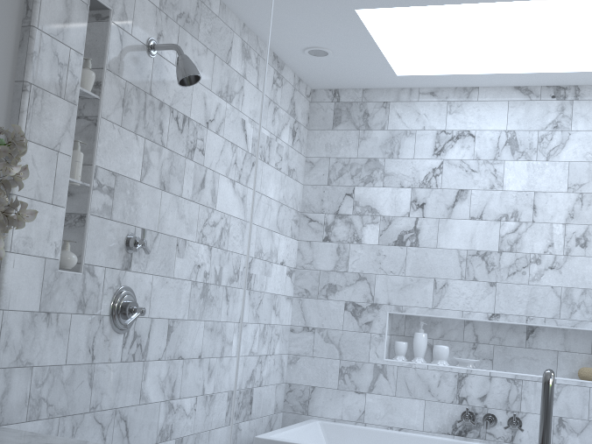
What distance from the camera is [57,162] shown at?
18.0ft

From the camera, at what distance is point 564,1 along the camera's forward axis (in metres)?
6.81

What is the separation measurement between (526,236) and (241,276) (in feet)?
7.39

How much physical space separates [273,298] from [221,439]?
128cm

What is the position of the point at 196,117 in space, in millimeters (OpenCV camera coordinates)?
(-781, -817, 6120)

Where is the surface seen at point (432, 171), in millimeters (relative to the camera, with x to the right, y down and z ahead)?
(1145, -425, 6559)

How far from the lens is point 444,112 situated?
680 centimetres

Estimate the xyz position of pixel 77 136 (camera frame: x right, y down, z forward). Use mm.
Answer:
(-1610, -631, 5729)

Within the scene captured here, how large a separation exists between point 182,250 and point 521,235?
2.64 meters

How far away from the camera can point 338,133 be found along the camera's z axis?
6972 mm

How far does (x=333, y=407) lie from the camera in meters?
5.77

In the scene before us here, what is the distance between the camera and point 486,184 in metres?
6.39

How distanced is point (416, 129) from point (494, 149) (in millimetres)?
694

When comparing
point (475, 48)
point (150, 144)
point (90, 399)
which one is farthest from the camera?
point (475, 48)

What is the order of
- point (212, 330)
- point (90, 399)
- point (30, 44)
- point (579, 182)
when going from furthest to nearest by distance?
point (579, 182) > point (212, 330) > point (90, 399) > point (30, 44)

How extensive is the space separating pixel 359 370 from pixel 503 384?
1.05 metres

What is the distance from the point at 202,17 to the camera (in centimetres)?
653

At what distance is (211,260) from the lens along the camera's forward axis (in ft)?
18.6

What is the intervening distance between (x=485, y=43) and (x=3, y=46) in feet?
17.6

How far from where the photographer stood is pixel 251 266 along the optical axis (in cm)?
597

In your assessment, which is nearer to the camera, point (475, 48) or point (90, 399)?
point (90, 399)

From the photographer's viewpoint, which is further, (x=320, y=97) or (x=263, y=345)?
(x=320, y=97)
